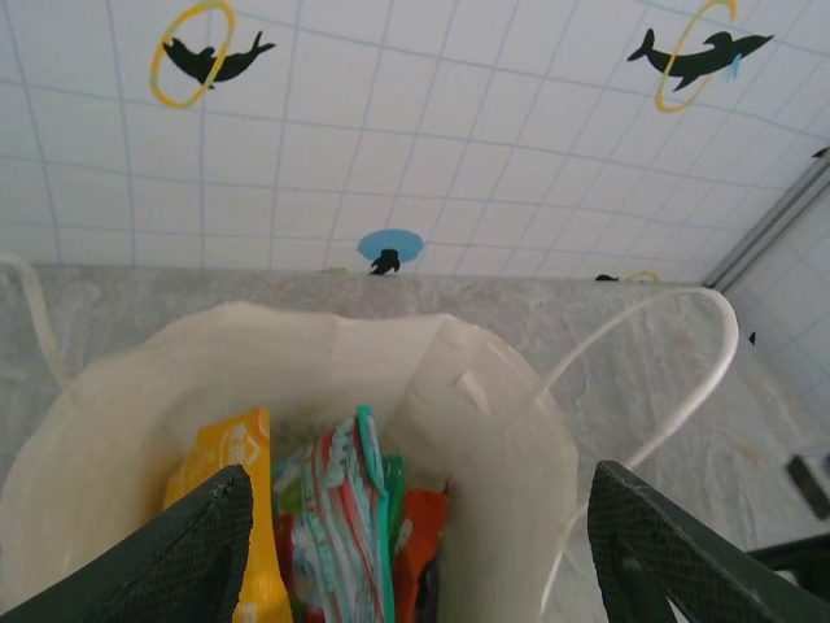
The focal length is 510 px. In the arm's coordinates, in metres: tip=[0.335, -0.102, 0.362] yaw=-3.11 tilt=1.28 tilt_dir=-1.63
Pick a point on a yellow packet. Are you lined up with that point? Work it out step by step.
Yellow packet: pixel (237, 440)
Going straight down, the gripper lands: below the image
Gap right in the image ≈ -0.047 m
Gap up in the image ≈ 0.078 m
Image right, in the arm's axes = (cos(yaw), sin(yaw)) = (cos(-3.11), sin(-3.11)) = (-1.000, -0.032)
Image up, in the arm's axes = (-sin(yaw), cos(yaw)) = (0.032, -1.000)
Move = gap right × image right + gap up × image up = -0.047 × (-1.000, -0.032) + 0.078 × (0.032, -1.000) = (0.049, -0.076) m
Target = tip + move = (0.335, -0.102) + (0.049, -0.076) = (0.384, -0.178) m
Length of the move = √(0.049² + (-0.076)²) = 0.090 m
Lined up (within 0.02 m)? 0.090 ≥ 0.02, so no
